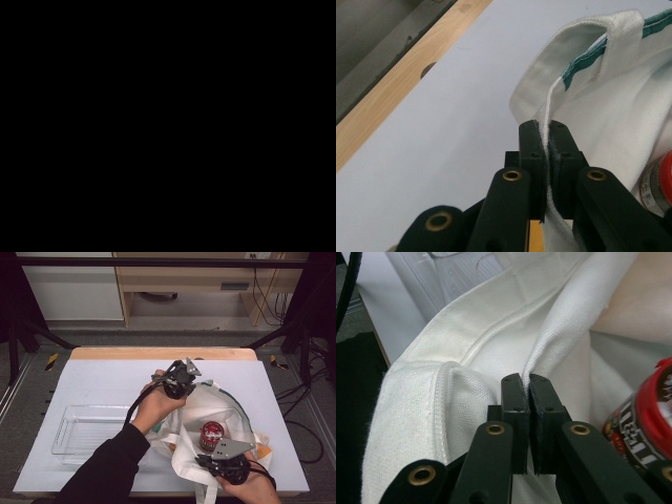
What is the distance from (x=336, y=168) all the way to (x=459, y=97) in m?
0.21

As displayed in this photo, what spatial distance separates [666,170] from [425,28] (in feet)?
4.82

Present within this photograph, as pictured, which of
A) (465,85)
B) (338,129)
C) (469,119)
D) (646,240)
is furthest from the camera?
(338,129)

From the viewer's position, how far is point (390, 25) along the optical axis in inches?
57.40

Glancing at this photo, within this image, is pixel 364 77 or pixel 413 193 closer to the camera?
pixel 413 193

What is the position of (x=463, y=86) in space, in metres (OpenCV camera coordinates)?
(-0.057, -0.056, 0.328)

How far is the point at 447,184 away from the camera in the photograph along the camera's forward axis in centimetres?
27.0

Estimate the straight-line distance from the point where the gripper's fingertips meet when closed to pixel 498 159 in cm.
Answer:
16.1

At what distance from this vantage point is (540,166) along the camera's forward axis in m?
0.08

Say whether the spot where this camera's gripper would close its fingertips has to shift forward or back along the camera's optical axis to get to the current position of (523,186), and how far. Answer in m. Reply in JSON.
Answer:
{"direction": "back", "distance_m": 0.044}

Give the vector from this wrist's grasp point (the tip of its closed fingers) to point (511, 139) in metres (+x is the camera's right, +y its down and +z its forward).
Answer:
(-0.007, 0.009, 0.163)

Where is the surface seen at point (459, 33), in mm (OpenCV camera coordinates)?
(-79, -164, 409)

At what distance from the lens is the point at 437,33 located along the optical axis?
423 mm

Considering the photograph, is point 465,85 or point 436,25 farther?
point 436,25

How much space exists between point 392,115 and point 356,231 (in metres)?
0.15

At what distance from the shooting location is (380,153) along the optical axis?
0.31 metres

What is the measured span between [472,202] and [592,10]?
0.32 metres

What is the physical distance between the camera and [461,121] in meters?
0.30

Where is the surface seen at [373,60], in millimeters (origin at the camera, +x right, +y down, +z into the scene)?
(-752, -379, 1348)

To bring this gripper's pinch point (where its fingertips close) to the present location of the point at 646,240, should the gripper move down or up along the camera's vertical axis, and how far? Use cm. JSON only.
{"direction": "down", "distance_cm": 1.8}

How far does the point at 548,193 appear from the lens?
8.3 cm

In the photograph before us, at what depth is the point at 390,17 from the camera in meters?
1.50

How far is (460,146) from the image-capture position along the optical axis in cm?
28.8

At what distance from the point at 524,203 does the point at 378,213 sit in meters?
0.28

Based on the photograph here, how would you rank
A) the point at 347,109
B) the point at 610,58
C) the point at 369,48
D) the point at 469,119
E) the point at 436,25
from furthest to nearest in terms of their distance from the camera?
the point at 369,48 → the point at 347,109 → the point at 436,25 → the point at 469,119 → the point at 610,58

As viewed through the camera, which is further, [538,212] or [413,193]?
[413,193]

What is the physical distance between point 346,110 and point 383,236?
1.19 m
